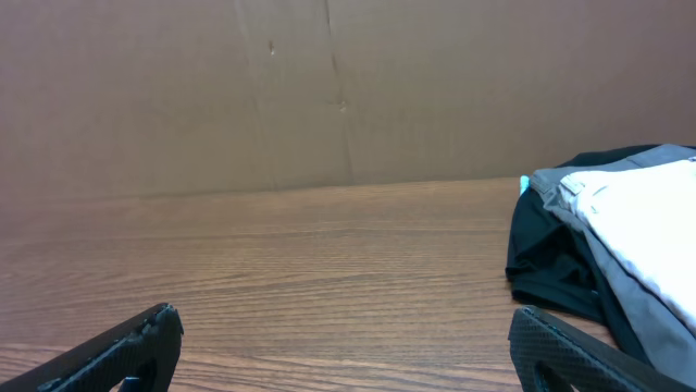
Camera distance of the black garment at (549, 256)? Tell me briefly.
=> Its depth is about 36.1 centimeters.
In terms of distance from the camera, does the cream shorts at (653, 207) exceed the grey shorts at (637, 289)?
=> yes
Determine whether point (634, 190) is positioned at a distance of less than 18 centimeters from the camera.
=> no
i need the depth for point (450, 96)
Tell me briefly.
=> About 57.6 centimeters.
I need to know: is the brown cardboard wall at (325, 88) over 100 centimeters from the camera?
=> no
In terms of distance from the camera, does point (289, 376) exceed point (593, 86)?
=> no
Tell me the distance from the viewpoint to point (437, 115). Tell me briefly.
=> Roughly 59.2 centimeters from the viewpoint.
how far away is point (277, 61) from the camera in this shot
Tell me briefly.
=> Approximately 58.4 centimeters.
